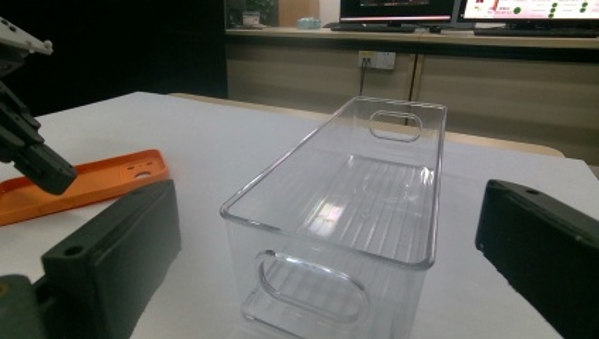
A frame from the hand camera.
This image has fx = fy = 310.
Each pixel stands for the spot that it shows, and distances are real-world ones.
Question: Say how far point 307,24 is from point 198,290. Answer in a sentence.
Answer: I get 1.985 metres.

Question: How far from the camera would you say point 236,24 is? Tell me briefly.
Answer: Maybe 2.143 metres.

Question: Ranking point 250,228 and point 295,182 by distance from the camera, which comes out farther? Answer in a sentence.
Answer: Point 295,182 lies farther out.

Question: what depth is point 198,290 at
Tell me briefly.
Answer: 0.199 metres, roughly.

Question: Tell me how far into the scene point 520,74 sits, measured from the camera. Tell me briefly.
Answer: Estimated at 1.261 metres.

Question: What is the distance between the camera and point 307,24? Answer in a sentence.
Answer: I'd say 1.919 metres.

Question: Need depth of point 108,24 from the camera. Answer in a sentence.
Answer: The depth is 1.146 metres.

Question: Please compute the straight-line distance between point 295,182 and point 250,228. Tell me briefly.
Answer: Roughly 0.093 metres.

